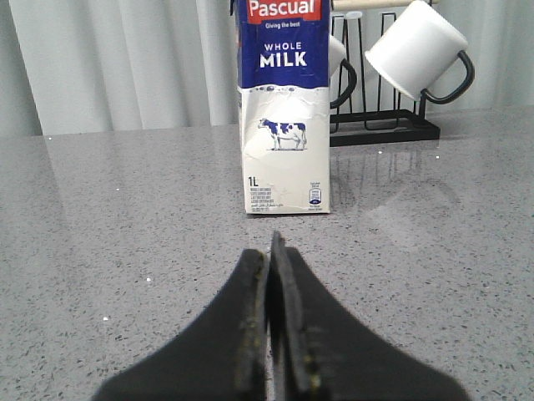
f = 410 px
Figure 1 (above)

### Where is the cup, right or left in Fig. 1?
right

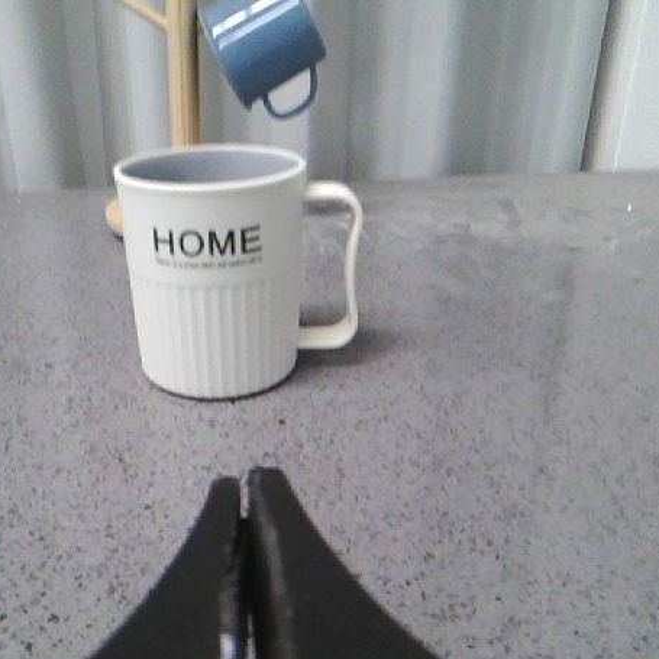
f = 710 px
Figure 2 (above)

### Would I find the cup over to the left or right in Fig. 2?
left

